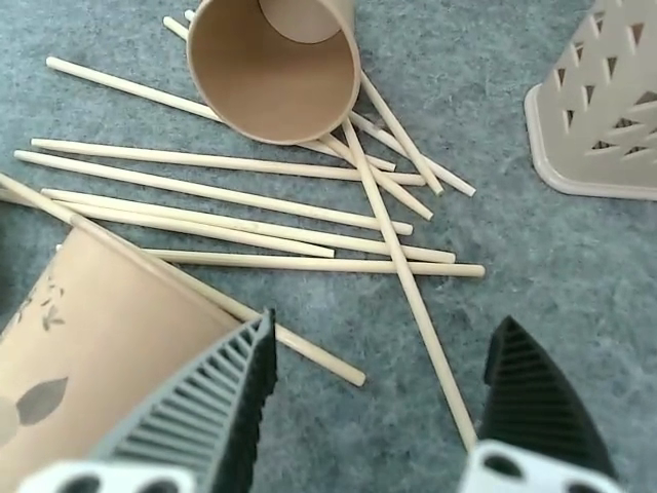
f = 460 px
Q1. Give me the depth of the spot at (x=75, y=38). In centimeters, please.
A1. 25.7 cm

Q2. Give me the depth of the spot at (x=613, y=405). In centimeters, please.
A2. 19.4 cm

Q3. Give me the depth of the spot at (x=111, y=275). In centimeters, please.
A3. 13.3 cm

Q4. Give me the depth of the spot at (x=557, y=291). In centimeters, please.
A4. 21.3 cm

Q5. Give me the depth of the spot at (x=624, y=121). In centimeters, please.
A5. 19.4 cm

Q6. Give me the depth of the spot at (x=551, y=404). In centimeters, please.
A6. 9.1 cm

